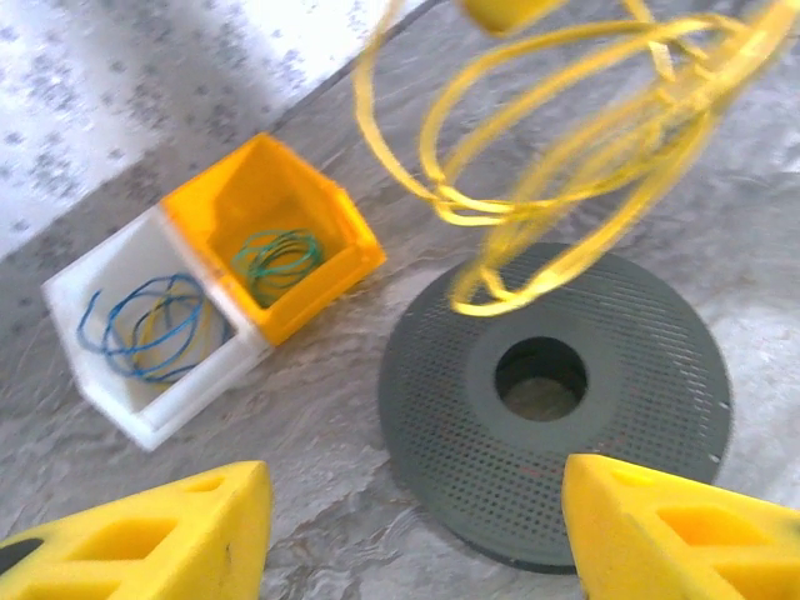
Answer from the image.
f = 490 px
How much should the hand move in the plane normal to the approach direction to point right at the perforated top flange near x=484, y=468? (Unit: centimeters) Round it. 4 to the right, 13 down
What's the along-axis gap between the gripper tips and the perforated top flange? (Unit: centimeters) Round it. 13
